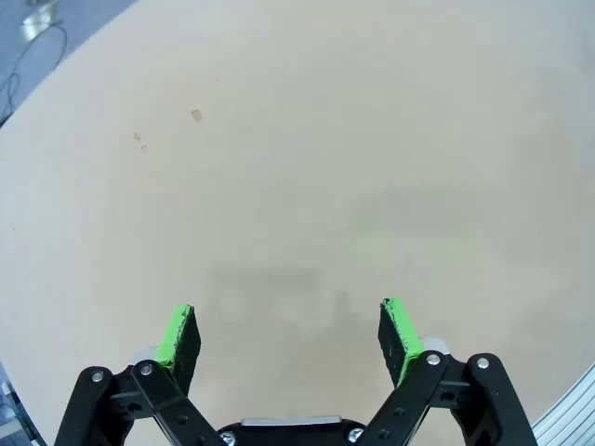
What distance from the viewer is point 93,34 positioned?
0.292 meters

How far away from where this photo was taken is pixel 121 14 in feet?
0.951

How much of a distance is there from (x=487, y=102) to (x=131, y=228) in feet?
1.061

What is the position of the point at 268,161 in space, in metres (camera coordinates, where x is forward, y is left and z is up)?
(0.256, 0.022, 0.051)

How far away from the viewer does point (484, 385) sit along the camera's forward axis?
3.16 inches

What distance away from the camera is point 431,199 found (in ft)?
0.794

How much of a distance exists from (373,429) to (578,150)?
1.048ft

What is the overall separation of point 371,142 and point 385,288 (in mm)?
111

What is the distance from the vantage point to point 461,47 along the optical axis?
0.250 m

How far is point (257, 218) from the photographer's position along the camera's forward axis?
0.253m

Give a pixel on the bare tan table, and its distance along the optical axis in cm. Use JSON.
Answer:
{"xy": [306, 159], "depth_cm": 25.4}

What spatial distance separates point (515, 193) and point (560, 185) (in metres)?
0.054

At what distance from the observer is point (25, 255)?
0.273m

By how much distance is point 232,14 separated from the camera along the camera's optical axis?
0.274 metres

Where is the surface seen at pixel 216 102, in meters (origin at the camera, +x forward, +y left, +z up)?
(0.266, 0.068, 0.105)

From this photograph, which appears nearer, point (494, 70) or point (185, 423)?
point (185, 423)

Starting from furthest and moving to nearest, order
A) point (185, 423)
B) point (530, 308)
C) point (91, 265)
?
1. point (91, 265)
2. point (530, 308)
3. point (185, 423)

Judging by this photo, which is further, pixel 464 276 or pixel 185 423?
pixel 464 276
